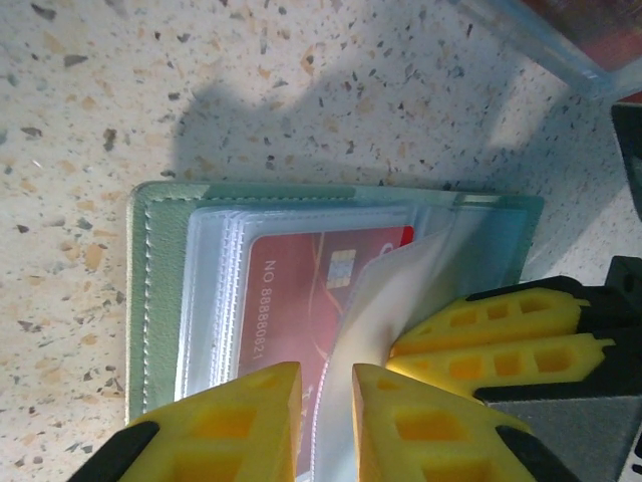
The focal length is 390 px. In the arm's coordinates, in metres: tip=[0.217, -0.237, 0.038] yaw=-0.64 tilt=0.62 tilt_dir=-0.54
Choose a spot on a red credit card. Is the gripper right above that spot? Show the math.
Red credit card: pixel (302, 275)
Going straight down, the gripper lands at: (289, 345)
Offset right in the picture ≈ 0.006 m
Offset up in the picture ≈ 0.019 m
Picture right, in the arm's axes = (cos(yaw), sin(yaw)) = (cos(-0.64), sin(-0.64)) = (0.802, -0.597)
Picture up, in the arm's axes = (-sin(yaw), cos(yaw)) = (0.597, 0.802)
Move = offset right * picture right + offset up * picture up = 0.006 * (0.802, -0.597) + 0.019 * (0.597, 0.802) = (0.016, 0.012) m
Target = tip + move = (0.217, -0.237) + (0.016, 0.012) = (0.233, -0.225) m
Length of the move = sqrt(0.016^2 + 0.012^2) = 0.02000 m
Lined up (within 0.02 m)? 0.02000 >= 0.02, so no
